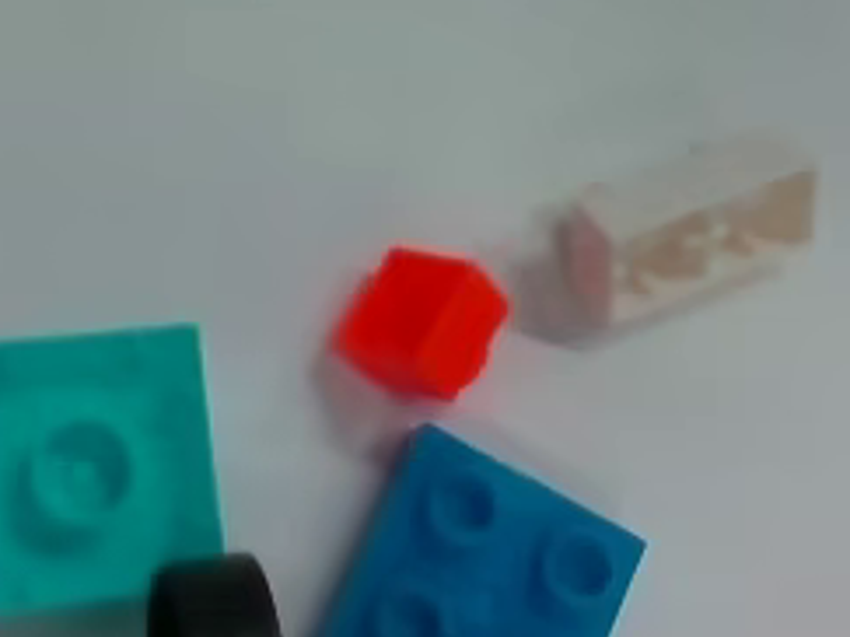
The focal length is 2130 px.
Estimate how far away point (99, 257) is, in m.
0.27
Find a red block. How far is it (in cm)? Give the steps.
Position in the image: (421, 320)
Edges: (361, 291), (489, 355)
Apparent size = sqrt((489 - 361)^2 + (355 - 291)^2) = 143 px
True size: about 1.8 cm
Depth = focal length * true size / apparent size = 2130 * 1.8 / 143 = 26.8 cm
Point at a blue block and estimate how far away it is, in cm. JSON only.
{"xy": [477, 607], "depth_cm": 25.7}
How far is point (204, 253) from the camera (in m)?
0.27
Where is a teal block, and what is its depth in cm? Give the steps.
Position in the image: (82, 432)
Edges: (73, 338), (95, 603)
Apparent size = sqrt((95 - 73)^2 + (603 - 338)^2) = 266 px
True size: about 3.1 cm
Depth = focal length * true size / apparent size = 2130 * 3.1 / 266 = 24.8 cm
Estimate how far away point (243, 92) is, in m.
0.28
